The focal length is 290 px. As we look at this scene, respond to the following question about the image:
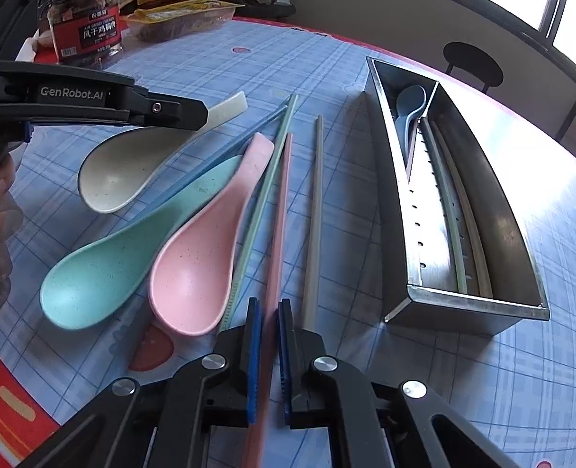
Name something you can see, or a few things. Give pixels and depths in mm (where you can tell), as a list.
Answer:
- steel utensil tray (392, 210)
- teal spoon (103, 277): 116 mm
- blue chopstick (222, 153): 192 mm
- grey chopstick (314, 220): 166 mm
- pink spoon (203, 257): 132 mm
- blue spoon (409, 99): 266 mm

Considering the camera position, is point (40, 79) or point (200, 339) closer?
point (40, 79)

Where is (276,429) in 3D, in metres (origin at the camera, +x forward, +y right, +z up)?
(0.100, -0.003, -0.080)

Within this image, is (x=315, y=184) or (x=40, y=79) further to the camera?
(x=315, y=184)

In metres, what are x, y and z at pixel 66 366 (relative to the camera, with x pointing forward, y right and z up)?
(0.097, -0.102, -0.063)

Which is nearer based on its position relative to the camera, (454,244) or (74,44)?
(454,244)

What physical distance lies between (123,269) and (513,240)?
0.220 meters

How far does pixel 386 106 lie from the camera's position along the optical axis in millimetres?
194

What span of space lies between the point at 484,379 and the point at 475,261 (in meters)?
0.080

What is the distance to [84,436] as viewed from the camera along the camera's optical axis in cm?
4.3

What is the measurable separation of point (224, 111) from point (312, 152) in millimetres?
71

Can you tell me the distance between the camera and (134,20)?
0.316 m

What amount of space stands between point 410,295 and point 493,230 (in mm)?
116

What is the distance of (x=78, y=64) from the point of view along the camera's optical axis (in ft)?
0.834

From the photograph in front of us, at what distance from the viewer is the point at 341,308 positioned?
13.9 centimetres

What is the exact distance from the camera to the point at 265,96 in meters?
0.256

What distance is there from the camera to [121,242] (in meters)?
0.126

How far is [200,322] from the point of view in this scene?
0.112 meters
